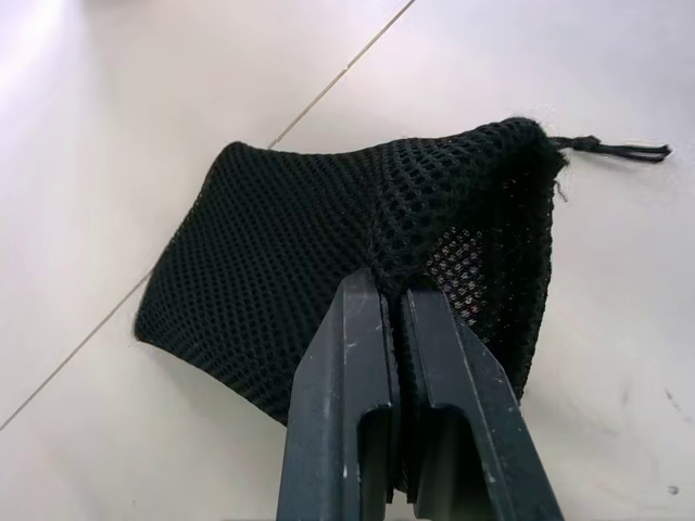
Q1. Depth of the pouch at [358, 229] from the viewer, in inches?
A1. 5 in from the camera.

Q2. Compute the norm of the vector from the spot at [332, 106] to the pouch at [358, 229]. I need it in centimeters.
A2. I get 10 cm.

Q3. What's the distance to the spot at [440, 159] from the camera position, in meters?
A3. That's 0.09 m.

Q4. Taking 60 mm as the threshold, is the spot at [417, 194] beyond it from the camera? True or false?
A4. True

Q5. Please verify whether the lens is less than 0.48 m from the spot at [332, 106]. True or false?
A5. True

